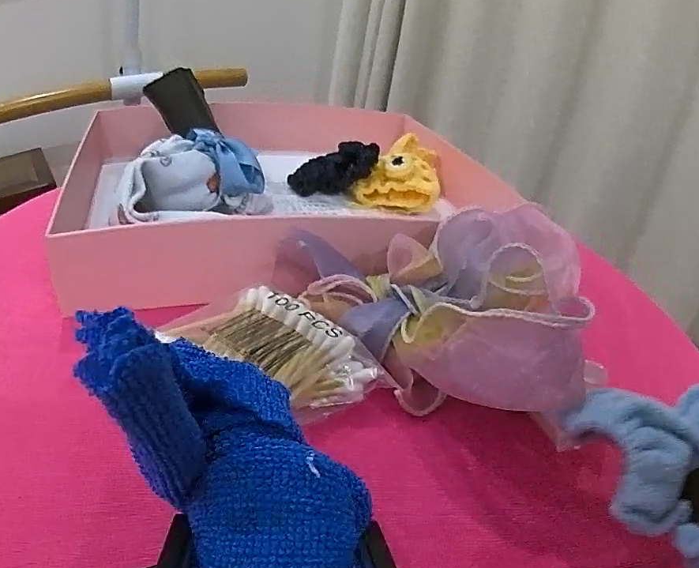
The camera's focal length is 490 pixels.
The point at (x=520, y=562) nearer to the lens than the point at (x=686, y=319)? Yes
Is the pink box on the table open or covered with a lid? Open
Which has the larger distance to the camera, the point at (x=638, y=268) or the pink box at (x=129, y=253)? point at (x=638, y=268)
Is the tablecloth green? No, it is bright pink.
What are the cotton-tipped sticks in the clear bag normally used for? They are used for cleaning small areas or applying things such as makeup or ointment.
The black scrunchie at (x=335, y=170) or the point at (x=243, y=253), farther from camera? black scrunchie at (x=335, y=170)
